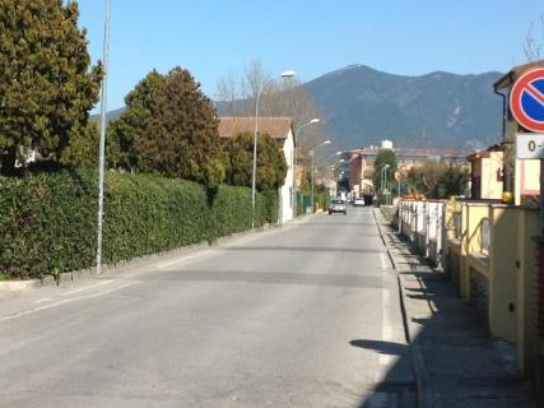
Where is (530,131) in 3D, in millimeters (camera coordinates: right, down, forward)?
(2401, -673, 10173)

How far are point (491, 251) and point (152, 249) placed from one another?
2028 cm

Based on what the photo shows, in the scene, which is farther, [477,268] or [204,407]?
[477,268]

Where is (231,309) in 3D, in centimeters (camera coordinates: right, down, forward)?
(-69, 175, 1814)

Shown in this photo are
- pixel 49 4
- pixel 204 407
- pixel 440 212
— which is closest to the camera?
pixel 204 407

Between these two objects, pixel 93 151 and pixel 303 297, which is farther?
pixel 93 151

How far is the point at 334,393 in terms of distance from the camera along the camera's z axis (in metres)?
10.7

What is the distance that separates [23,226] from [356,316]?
7.67 m

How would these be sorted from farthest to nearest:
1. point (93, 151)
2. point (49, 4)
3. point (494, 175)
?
1. point (494, 175)
2. point (93, 151)
3. point (49, 4)

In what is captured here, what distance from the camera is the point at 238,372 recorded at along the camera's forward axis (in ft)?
38.1

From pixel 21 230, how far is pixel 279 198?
5647cm

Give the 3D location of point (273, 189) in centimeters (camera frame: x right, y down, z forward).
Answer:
(6, -95, 6927)

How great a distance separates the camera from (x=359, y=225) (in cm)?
7420

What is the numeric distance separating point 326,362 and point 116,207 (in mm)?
15947

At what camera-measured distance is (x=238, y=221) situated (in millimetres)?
52951

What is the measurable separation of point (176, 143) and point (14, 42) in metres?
19.6

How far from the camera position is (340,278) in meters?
25.6

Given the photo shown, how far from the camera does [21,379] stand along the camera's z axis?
10.9 metres

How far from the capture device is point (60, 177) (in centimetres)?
2298

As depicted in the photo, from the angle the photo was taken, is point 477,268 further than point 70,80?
No

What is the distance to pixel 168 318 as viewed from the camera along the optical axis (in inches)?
653

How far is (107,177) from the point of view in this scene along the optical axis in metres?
27.1

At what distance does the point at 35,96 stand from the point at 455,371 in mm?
12187
